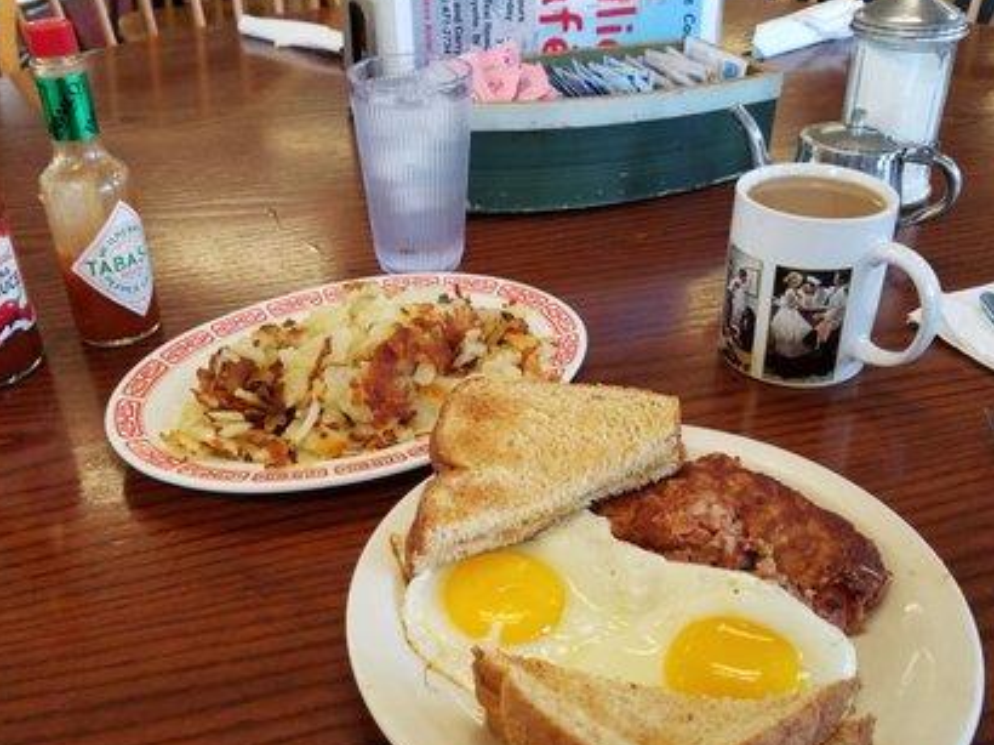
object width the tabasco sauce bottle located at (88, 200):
4.0cm
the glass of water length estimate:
11.4cm
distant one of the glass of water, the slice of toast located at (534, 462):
the glass of water
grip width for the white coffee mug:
9.8cm
